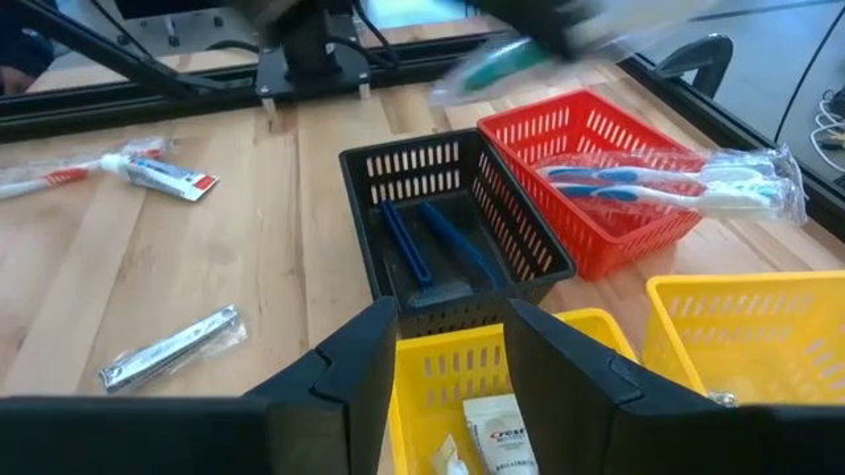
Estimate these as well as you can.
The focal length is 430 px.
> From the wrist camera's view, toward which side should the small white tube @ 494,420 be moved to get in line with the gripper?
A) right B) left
B
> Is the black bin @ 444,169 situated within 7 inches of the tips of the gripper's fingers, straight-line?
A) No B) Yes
A
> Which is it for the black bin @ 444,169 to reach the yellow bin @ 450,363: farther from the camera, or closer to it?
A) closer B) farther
A
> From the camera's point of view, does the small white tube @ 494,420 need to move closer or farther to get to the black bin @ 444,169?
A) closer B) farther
B
